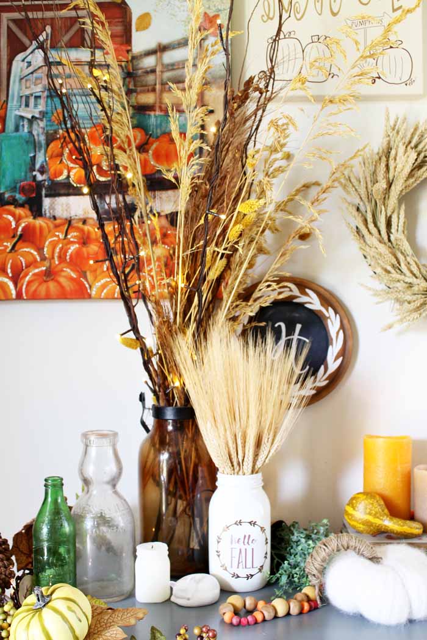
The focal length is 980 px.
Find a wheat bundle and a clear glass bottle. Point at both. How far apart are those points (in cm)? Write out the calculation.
Wheat bundle: at (242, 396), depth ~ 144.8 cm
Clear glass bottle: at (103, 522), depth ~ 143.6 cm
Gap across the image ~ 27.3 cm
Depth gap = 144.8 - 143.6 = 1.2 cm
Total distance = sqrt(gap across the image**2 + depth gap**2) = sqrt(27.3**2 + 1.2**2) = 27.3 cm
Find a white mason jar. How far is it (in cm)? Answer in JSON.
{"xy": [240, 533], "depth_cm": 145.5}
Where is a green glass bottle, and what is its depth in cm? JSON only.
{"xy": [54, 538], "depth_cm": 138.9}
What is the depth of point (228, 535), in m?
1.46
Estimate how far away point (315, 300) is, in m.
1.67
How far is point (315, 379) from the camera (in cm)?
166.4
